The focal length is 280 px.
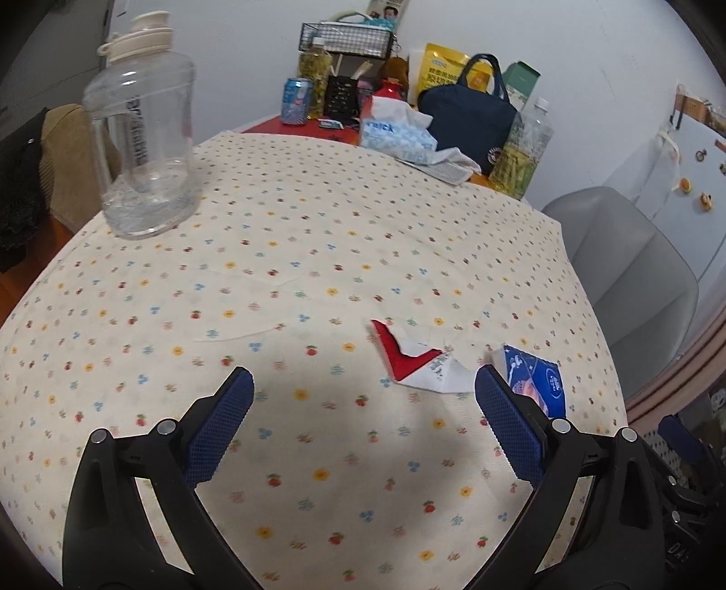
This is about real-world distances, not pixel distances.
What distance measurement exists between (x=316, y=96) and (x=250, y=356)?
2.239 feet

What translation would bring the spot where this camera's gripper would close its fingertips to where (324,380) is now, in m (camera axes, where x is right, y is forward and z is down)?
(-0.024, 0.037, 0.022)

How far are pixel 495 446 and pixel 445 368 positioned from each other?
0.07 metres

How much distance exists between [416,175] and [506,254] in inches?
8.00

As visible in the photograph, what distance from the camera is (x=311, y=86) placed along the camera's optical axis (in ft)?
1.60

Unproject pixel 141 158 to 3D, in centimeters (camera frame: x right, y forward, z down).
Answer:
(-20.1, 17.2, -12.0)

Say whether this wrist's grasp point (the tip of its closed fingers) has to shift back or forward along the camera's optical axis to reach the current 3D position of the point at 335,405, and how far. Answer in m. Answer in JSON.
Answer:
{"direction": "forward", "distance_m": 0.028}

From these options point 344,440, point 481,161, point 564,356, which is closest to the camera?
point 344,440

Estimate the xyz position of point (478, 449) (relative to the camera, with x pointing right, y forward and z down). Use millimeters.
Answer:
(76, 151, 105)

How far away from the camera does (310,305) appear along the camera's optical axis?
206 mm

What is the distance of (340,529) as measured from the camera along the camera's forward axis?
10.6 centimetres

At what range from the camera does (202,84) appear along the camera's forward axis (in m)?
0.72

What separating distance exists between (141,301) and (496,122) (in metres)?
0.66

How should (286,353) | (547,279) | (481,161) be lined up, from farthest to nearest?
(481,161) → (547,279) → (286,353)

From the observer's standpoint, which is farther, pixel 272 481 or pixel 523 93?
pixel 523 93

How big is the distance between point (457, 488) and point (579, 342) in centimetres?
22.8

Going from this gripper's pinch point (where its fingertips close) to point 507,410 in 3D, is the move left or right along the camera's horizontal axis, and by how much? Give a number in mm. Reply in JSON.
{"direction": "right", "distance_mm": 50}

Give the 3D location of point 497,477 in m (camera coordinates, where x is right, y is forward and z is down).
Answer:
(0.088, 0.137, 0.122)

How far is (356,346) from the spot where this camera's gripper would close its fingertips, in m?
0.06

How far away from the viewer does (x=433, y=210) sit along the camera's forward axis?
36.1 cm

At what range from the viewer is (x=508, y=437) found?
76 mm

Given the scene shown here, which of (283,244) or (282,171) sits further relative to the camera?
(282,171)

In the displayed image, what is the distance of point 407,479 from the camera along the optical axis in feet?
0.43

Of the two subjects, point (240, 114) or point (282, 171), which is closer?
point (282, 171)

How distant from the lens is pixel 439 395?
0.17m

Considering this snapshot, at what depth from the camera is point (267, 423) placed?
141 millimetres

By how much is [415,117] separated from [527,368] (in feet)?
1.52
